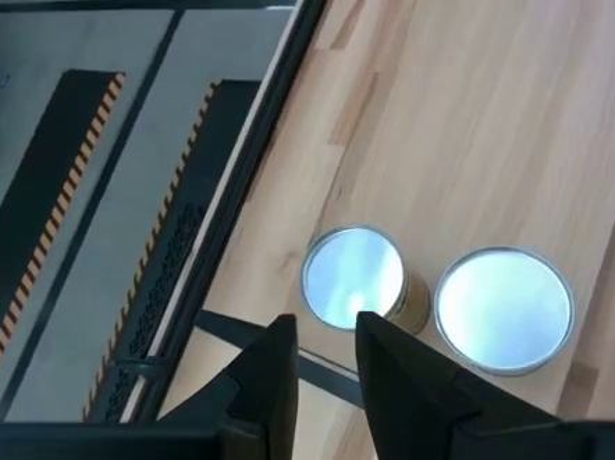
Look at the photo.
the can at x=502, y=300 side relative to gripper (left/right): right
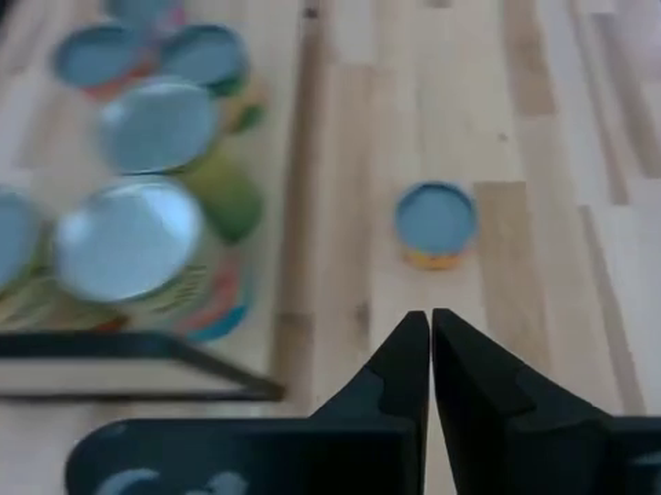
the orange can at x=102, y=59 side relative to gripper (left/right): left
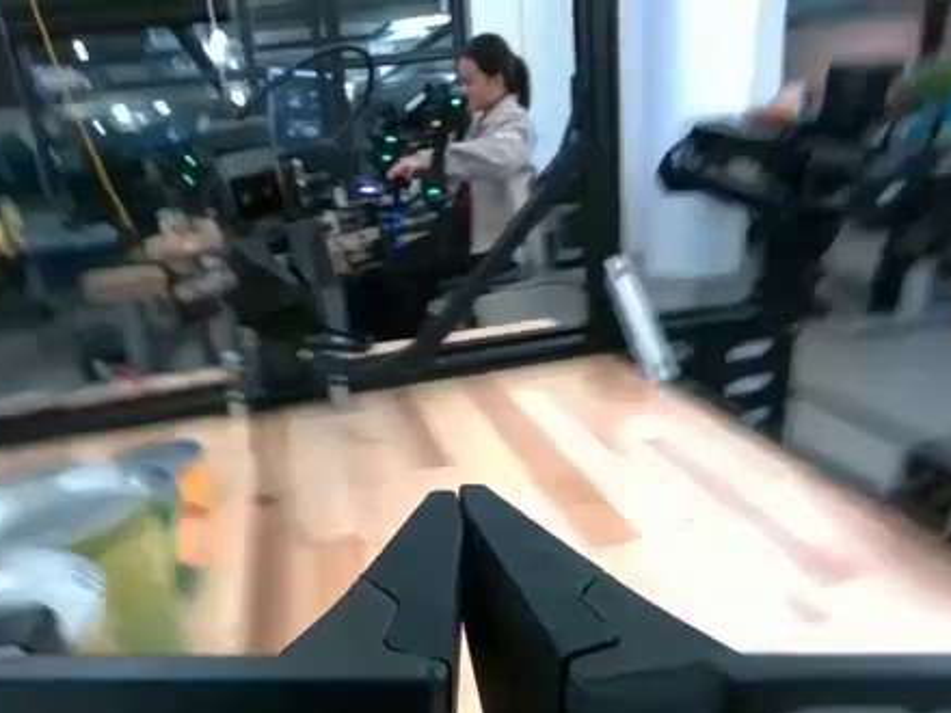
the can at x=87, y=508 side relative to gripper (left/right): left
